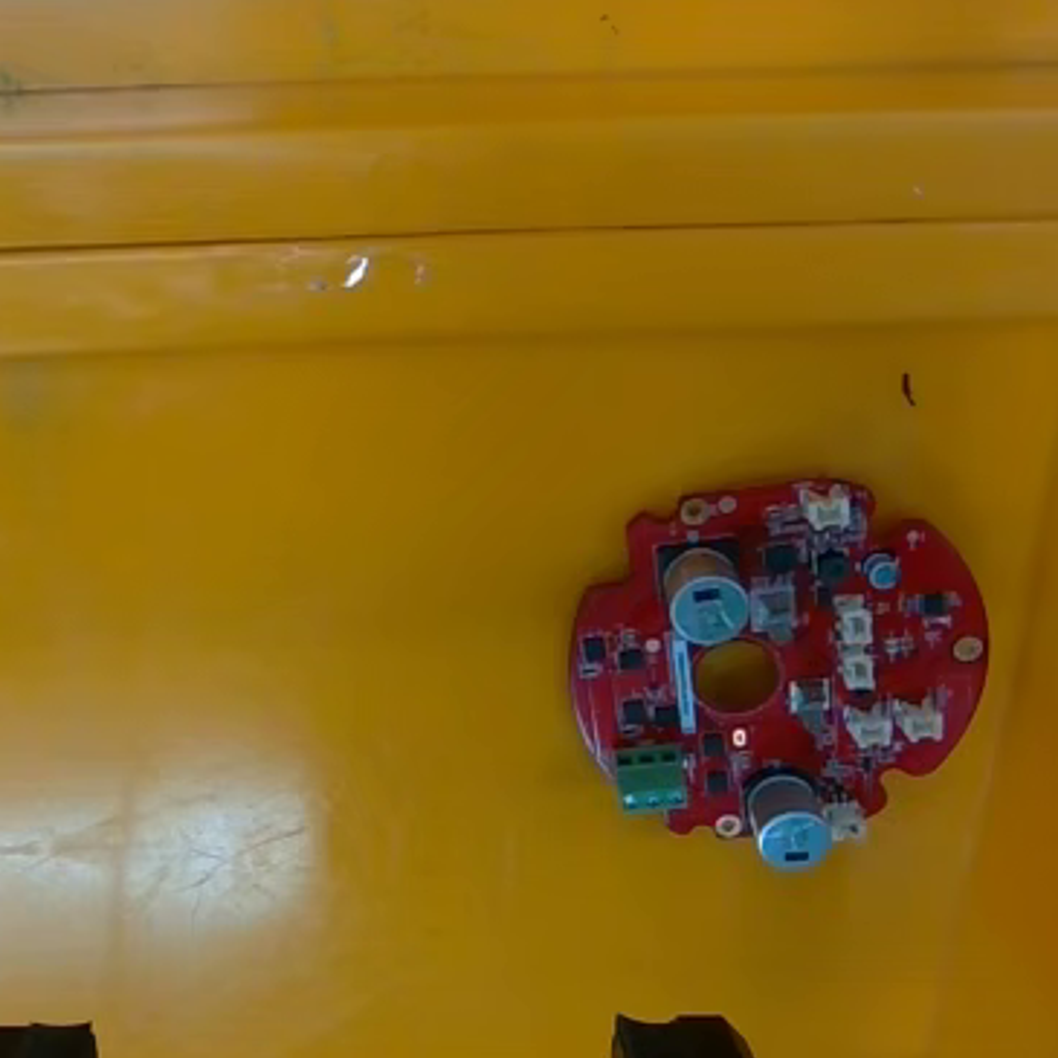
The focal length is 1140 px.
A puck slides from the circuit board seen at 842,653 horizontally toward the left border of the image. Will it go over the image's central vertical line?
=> yes
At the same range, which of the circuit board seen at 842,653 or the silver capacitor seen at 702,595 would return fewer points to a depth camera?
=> the silver capacitor
